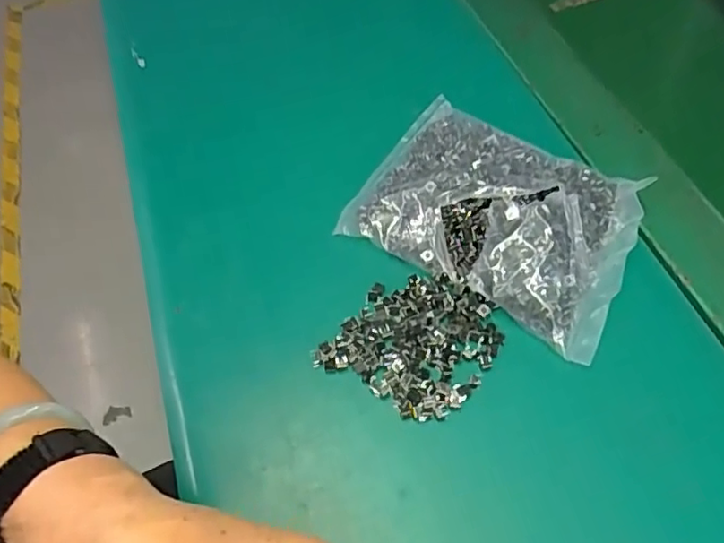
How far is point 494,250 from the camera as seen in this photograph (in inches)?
13.66

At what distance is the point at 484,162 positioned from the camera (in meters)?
0.389

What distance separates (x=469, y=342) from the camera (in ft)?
1.119

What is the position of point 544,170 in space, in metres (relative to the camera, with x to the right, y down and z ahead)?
(0.114, -0.063, 0.382)

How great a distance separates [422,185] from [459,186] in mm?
23

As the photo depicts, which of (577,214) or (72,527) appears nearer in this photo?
(72,527)

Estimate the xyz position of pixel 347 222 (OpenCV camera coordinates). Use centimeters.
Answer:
(-0.9, -3.1, 38.7)

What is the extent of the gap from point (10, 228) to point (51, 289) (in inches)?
19.25

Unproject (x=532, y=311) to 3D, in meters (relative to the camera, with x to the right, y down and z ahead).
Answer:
(0.096, 0.023, 0.345)

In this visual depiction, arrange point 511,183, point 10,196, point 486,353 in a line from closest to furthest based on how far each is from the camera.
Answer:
point 486,353, point 511,183, point 10,196

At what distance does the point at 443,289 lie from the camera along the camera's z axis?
35.6 cm

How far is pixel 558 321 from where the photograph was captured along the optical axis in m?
0.341

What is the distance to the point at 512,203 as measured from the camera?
365 millimetres

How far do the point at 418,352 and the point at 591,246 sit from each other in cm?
12.7

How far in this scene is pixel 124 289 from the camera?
1.881 meters

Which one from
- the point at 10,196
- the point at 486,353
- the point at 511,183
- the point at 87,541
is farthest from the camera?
the point at 10,196

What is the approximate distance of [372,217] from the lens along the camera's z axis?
1.246ft

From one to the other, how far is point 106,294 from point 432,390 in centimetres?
176.8

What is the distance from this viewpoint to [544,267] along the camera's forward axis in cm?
34.5

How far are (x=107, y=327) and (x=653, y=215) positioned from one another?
72.91 inches

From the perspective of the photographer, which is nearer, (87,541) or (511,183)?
(87,541)

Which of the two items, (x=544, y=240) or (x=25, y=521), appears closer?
(x=25, y=521)

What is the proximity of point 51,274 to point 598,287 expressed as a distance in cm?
184.4
